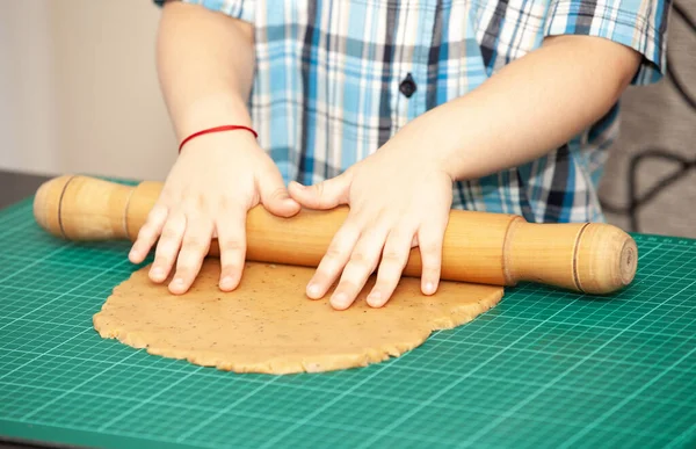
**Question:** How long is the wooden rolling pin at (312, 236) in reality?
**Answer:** 35.6 cm.

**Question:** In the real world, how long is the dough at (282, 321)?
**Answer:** Looks like 22.7 cm.

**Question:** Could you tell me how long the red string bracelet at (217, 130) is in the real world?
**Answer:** I make the red string bracelet at (217, 130) about 4.8 cm.

